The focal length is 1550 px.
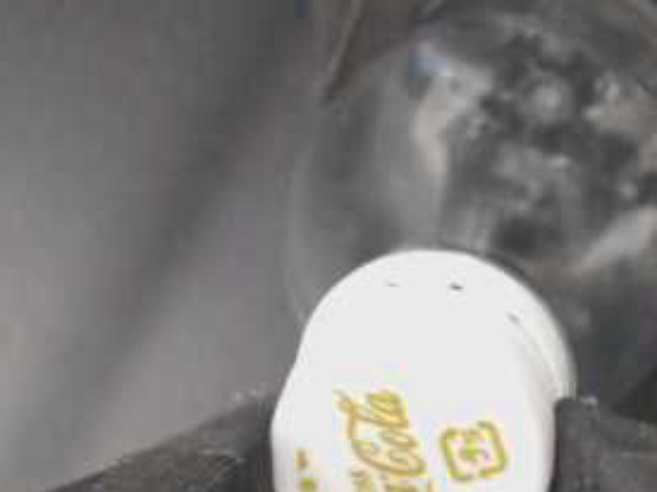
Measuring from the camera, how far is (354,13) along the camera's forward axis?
0.255m

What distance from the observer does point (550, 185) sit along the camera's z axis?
212mm

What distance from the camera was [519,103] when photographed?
0.217m

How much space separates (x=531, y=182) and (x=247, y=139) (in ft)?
0.496

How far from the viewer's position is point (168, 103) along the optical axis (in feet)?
1.169

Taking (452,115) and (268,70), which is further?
(268,70)

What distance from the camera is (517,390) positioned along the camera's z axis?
0.554 ft

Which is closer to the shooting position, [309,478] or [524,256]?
[309,478]

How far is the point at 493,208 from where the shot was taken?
0.211m

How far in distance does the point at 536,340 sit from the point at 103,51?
0.200 metres

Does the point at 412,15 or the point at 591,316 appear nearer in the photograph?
the point at 591,316

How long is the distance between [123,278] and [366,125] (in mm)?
155

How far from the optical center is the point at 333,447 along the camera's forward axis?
17.0 cm

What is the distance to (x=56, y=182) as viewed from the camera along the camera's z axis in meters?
0.367

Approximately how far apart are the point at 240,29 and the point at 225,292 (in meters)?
0.061

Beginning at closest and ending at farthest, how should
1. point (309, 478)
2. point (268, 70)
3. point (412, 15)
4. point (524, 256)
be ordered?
1. point (309, 478)
2. point (524, 256)
3. point (412, 15)
4. point (268, 70)

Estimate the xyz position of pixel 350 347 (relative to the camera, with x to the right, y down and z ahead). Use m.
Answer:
(0.002, 0.011, 0.170)

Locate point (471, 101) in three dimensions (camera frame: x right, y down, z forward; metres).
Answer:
(0.020, -0.020, 0.218)

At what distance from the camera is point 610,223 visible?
213mm

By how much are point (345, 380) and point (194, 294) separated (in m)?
0.201

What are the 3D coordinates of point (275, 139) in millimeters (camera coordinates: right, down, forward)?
(-12, -24, 354)

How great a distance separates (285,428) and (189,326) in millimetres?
202

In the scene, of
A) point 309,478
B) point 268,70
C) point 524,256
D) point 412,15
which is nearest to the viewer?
point 309,478
